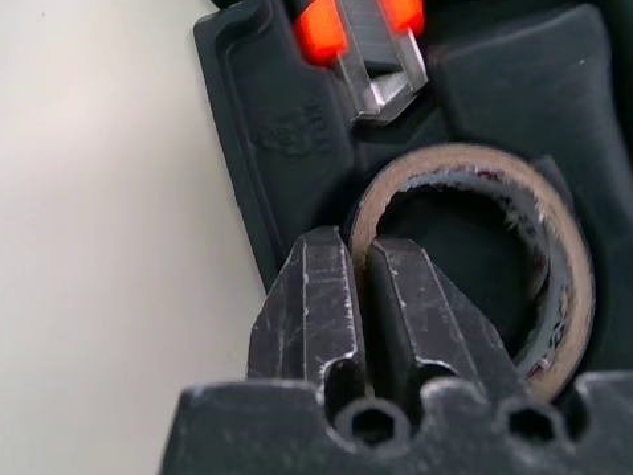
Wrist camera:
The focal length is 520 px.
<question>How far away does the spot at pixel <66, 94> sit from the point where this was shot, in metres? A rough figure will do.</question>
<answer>0.15</answer>
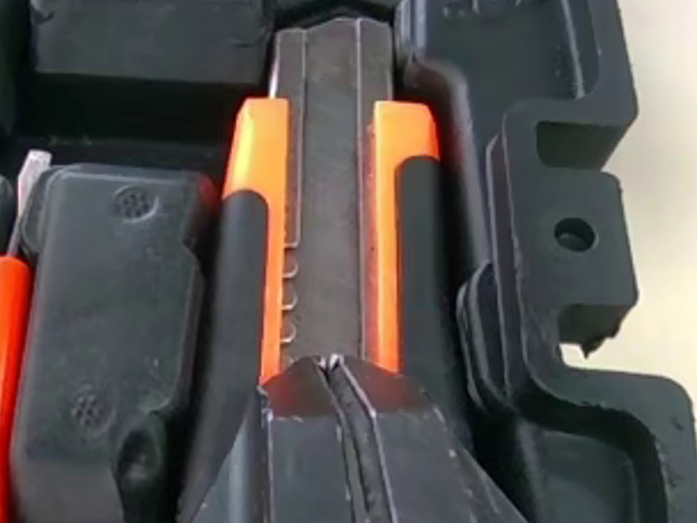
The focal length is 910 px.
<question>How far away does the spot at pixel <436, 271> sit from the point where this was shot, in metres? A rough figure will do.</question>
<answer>0.11</answer>
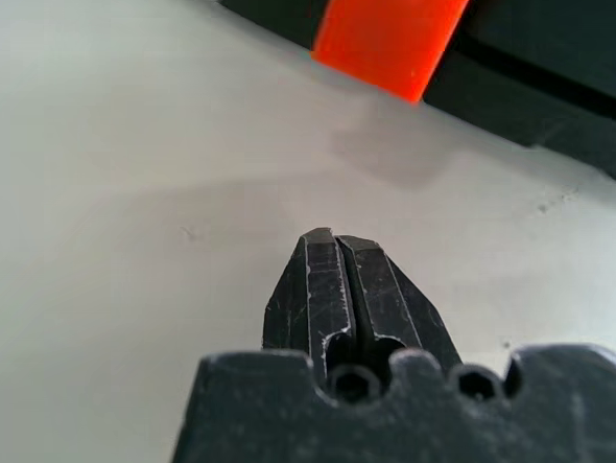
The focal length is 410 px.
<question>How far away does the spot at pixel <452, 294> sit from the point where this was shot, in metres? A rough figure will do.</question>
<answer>0.12</answer>
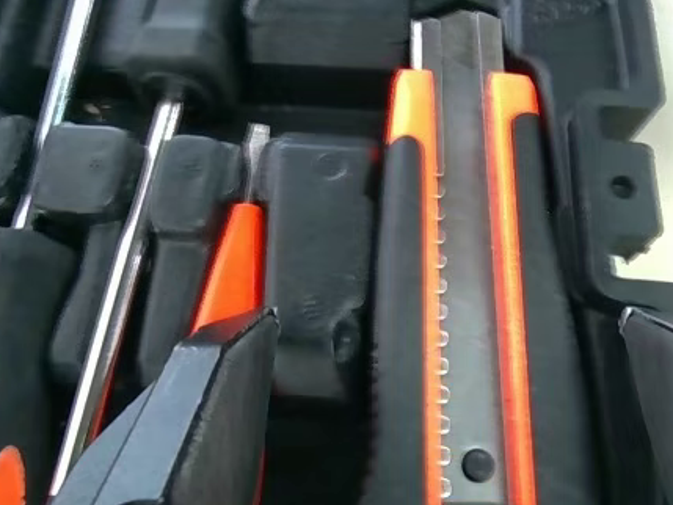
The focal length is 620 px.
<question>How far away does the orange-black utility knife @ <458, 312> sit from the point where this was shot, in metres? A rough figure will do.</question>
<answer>0.10</answer>
